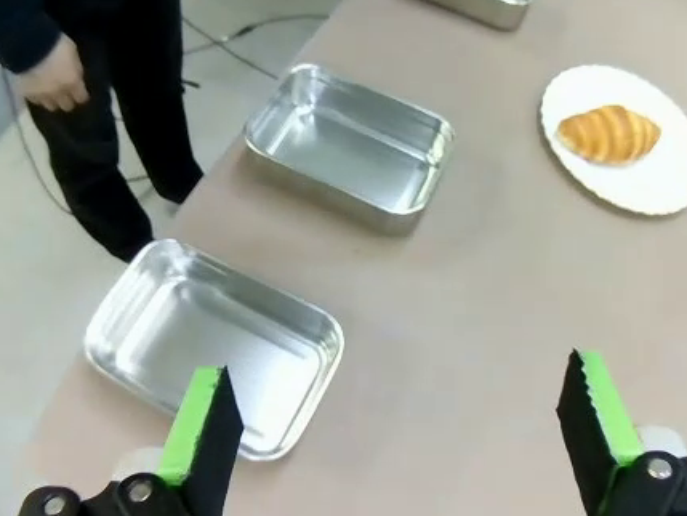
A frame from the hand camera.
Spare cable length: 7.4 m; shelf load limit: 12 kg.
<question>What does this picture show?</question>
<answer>Two gripper jaws reach over a table with metal trays and a croissant on a white plate, while a person stands beside it.</answer>
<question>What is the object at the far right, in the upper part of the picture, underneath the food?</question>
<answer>A white plate</answer>
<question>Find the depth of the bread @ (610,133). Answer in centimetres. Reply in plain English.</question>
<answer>About 58.6 cm from the camera.</answer>
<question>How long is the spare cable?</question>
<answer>The spare cable is 7.4 m long.</answer>
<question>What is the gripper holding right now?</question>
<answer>Nothing</answer>
